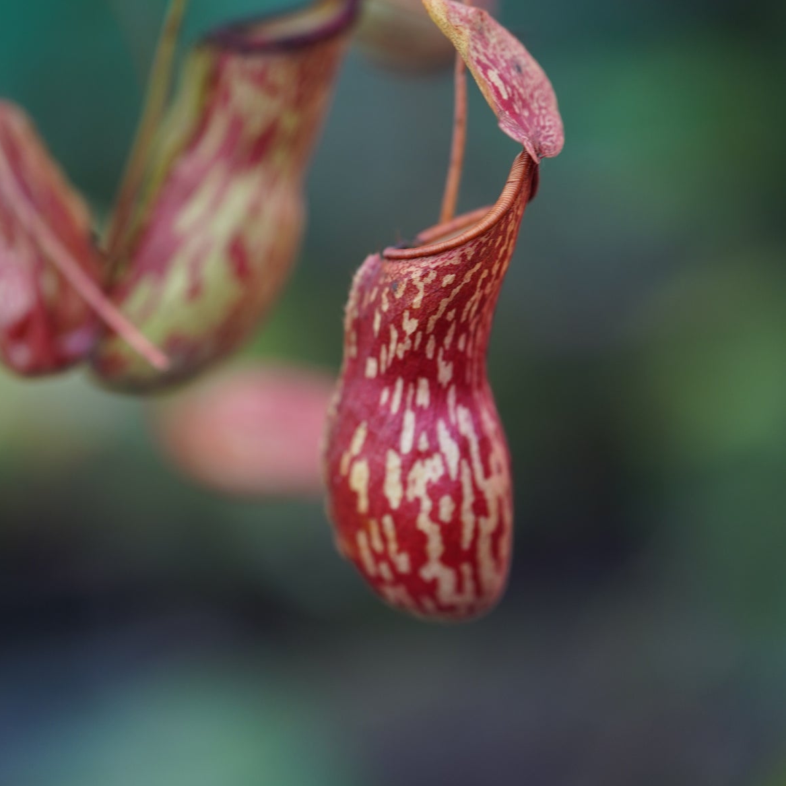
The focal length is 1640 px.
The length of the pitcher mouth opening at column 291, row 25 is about 33 mm.
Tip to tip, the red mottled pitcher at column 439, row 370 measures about 91 mm.
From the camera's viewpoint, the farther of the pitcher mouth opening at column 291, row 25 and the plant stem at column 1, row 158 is the pitcher mouth opening.
